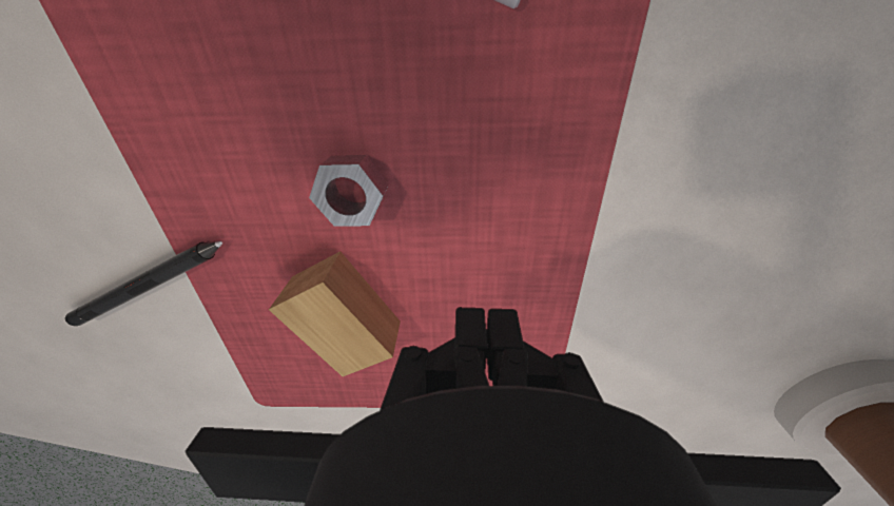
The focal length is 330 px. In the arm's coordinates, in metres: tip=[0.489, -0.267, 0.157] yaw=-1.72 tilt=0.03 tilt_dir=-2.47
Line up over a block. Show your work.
Block: pixel (338, 315)
Spot straight below the gripper: (474, 217)
Error right in the image ≈ -0.075 m
Error up in the image ≈ -0.048 m
Image right, in the arm's axes = (cos(yaw), sin(yaw)) = (cos(-1.72), sin(-1.72)) = (-0.149, -0.989)
Image up, in the arm's axes = (-sin(yaw), cos(yaw)) = (0.989, -0.149)
Move = error right × image right + error up × image up = -0.075 × (-0.149, -0.989) + (-0.048) × (0.989, -0.149) = (-0.036, 0.081) m
Target = tip + move = (0.489, -0.267) + (-0.036, 0.081) = (0.453, -0.186) m
Distance to move = √((-0.036)² + 0.081²) = 0.089 m
Lined up already (within 0.02 m)? 0.089 ≥ 0.02, so no
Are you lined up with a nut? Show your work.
Nut: pixel (338, 203)
Spot straight below the gripper: (474, 217)
Error right in the image ≈ -0.071 m
Error up in the image ≈ 0.011 m
Image right, in the arm's axes = (cos(yaw), sin(yaw)) = (cos(-1.72), sin(-1.72)) = (-0.149, -0.989)
Image up, in the arm's axes = (-sin(yaw), cos(yaw)) = (0.989, -0.149)
Move = error right × image right + error up × image up = -0.071 × (-0.149, -0.989) + 0.011 × (0.989, -0.149) = (0.021, 0.069) m
Target = tip + move = (0.489, -0.267) + (0.021, 0.069) = (0.510, -0.198) m
Distance to move = √(0.021² + 0.069²) = 0.072 m
Lined up (within 0.02 m)? 0.072 ≥ 0.02, so no
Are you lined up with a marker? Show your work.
Marker: pixel (143, 283)
Spot straight below the gripper: (474, 217)
Error right in the image ≈ -0.201 m
Error up in the image ≈ -0.044 m
Image right, in the arm's axes = (cos(yaw), sin(yaw)) = (cos(-1.72), sin(-1.72)) = (-0.149, -0.989)
Image up, in the arm's axes = (-sin(yaw), cos(yaw)) = (0.989, -0.149)
Move = error right × image right + error up × image up = -0.201 × (-0.149, -0.989) + (-0.044) × (0.989, -0.149) = (-0.014, 0.205) m
Target = tip + move = (0.489, -0.267) + (-0.014, 0.205) = (0.475, -0.062) m
Distance to move = √((-0.014)² + 0.205²) = 0.205 m
Lined up (within 0.02 m)? 0.205 ≥ 0.02, so no
